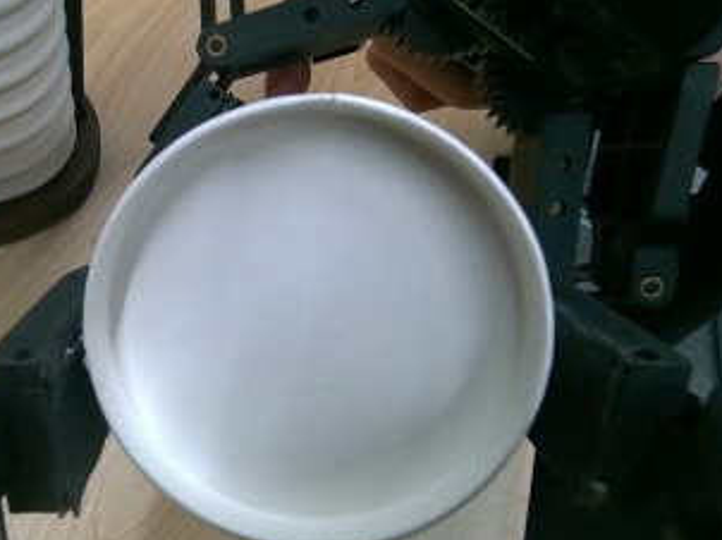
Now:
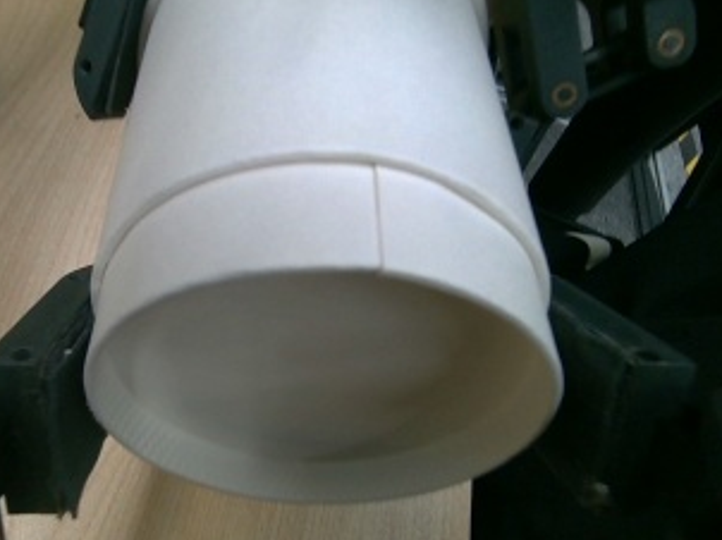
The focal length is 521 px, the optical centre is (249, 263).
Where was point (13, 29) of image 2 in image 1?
[133, 116]
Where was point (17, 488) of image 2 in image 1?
on the gripper
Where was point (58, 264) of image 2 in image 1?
hidden
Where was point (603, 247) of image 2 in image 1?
hidden
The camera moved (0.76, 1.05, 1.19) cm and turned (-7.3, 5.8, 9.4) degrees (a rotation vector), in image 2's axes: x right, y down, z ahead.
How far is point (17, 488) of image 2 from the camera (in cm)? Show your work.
In image 1: it moves with the camera, so can't triangulate
Depth by eye ≈ 7.2 cm
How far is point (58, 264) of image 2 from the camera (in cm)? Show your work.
In image 1: hidden, so can't triangulate
Depth by eye ≈ 17.5 cm
